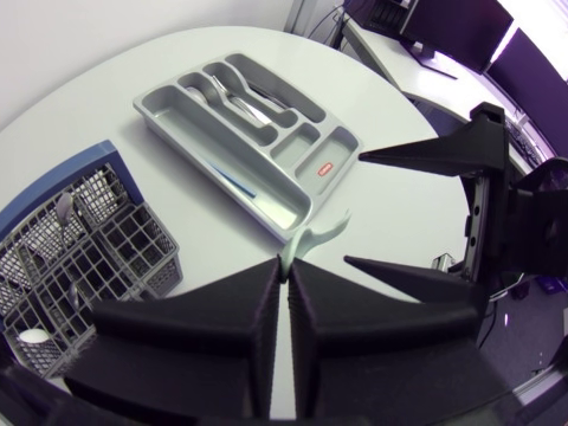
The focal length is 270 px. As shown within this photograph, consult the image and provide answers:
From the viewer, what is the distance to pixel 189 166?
0.419 m

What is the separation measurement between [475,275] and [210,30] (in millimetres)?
853

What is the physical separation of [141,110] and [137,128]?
2.42 inches

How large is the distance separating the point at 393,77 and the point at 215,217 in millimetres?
814

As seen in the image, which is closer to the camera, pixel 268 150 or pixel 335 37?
pixel 268 150

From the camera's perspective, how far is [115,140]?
1.310 feet

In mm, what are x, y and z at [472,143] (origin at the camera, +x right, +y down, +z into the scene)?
(108, -37, 122)

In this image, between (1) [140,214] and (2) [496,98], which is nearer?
(1) [140,214]

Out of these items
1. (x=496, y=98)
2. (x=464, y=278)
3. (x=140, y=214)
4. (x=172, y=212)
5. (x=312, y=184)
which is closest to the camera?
(x=464, y=278)

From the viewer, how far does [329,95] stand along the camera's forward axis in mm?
625

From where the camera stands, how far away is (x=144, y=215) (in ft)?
0.799

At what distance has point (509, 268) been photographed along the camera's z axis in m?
0.113

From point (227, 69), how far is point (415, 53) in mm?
1069

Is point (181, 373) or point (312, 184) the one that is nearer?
point (181, 373)

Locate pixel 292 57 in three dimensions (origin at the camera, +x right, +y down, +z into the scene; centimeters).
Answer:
(2.6, -44.3, 67.4)

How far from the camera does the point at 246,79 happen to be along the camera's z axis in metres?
0.550

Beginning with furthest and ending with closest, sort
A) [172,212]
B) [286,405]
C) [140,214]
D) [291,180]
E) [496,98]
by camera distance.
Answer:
[496,98] > [291,180] > [172,212] > [286,405] > [140,214]

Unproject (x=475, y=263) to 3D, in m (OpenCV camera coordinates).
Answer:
(0.119, 0.034, 0.135)

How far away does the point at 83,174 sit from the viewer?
154 millimetres

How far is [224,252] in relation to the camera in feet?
1.218

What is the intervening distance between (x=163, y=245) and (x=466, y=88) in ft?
5.237

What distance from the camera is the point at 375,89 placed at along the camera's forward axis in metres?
0.718

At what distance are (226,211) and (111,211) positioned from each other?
0.191 m
